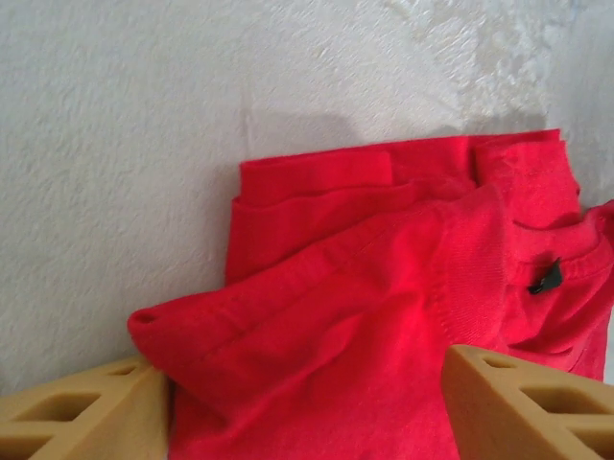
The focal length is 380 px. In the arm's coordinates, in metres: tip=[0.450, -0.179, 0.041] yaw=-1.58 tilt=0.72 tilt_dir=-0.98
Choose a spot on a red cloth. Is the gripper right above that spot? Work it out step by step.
Red cloth: pixel (378, 256)
Spot straight below the gripper: (306, 363)
Error right in the picture ≈ 0.025 m
Error up in the picture ≈ 0.025 m
Picture right, in the arm's axes = (cos(yaw), sin(yaw)) = (cos(-1.58), sin(-1.58)) = (-0.009, -1.000)
Picture up, in the arm's axes = (-sin(yaw), cos(yaw)) = (1.000, -0.009)
Move = error right × picture right + error up × picture up = 0.025 × (-0.009, -1.000) + 0.025 × (1.000, -0.009) = (0.025, -0.025) m
Goal = tip + move = (0.450, -0.179) + (0.025, -0.025) = (0.475, -0.204) m
Distance to move = √(0.025² + (-0.025)²) = 0.035 m
Lined up (within 0.02 m)? 0.035 ≥ 0.02, so no
